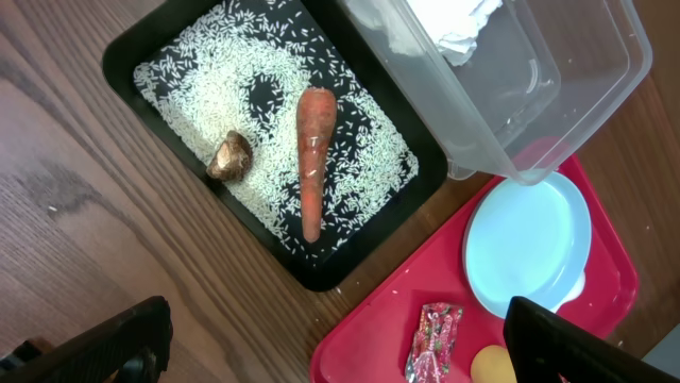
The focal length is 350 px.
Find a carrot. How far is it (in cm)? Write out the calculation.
Pixel: (317, 107)
Endpoints: (316, 88), (316, 238)
Size in pixels = 238 − 88 = 150 px
Actual size ≈ 14.0 cm
Distance from the camera = focal length × actual size ÷ size in pixels = 350 × 14.0 ÷ 150 = 32.7 cm
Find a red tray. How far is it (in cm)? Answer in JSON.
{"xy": [359, 354], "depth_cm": 38.3}
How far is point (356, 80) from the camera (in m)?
0.345
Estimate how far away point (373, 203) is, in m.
0.366
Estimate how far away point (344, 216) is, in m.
0.358
